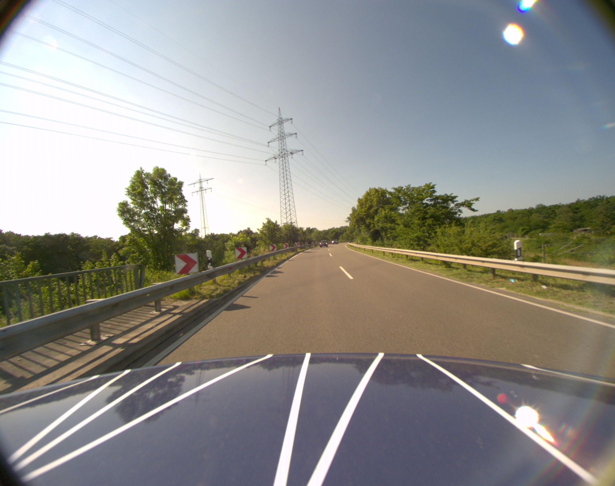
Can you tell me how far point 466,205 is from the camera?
21515 millimetres

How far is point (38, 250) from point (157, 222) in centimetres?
9014

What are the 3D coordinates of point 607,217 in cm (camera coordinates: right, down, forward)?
(8827, -821, 6388)

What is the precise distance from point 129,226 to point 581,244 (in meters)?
94.4

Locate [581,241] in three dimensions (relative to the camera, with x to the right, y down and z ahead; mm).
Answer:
(74051, -1164, 58637)

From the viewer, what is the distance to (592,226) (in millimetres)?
66078

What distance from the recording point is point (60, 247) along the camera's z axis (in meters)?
67.5

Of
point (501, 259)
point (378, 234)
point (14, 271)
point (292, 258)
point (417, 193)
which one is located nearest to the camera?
point (14, 271)

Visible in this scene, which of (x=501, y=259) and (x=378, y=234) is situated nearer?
(x=501, y=259)

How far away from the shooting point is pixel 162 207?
45.5 feet

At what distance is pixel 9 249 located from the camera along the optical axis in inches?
2444

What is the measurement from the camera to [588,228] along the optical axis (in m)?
66.9

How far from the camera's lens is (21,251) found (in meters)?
64.3

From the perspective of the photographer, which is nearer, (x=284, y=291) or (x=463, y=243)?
(x=284, y=291)

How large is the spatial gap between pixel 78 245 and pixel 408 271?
338 feet

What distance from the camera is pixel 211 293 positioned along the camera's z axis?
642 cm

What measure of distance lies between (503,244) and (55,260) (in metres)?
105

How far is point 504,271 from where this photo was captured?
6.31 meters

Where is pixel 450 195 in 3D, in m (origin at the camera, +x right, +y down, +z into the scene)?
(14.15, -4.99, 21.54)

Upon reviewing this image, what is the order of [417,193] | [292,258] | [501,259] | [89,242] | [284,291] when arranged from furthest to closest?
[89,242] → [417,193] → [292,258] → [501,259] → [284,291]

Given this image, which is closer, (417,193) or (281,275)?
(281,275)

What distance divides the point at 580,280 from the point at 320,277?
6.98 metres

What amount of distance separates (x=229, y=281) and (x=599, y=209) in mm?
108107
